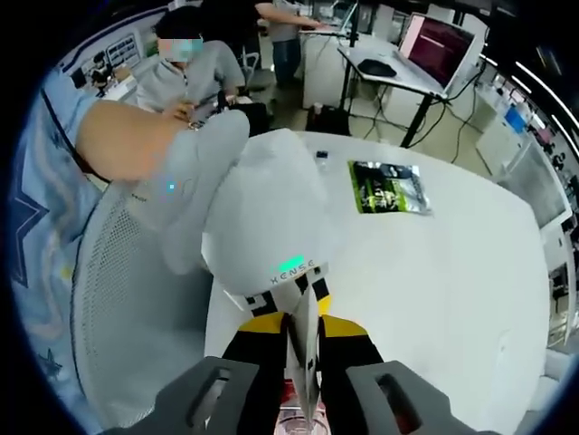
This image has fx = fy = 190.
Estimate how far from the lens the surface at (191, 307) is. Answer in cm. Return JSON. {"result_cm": 22.4}
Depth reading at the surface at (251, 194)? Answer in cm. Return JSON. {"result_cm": 6.1}
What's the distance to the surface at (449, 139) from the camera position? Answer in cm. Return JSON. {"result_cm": 169.8}
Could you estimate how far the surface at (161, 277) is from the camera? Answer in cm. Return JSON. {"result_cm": 21.8}
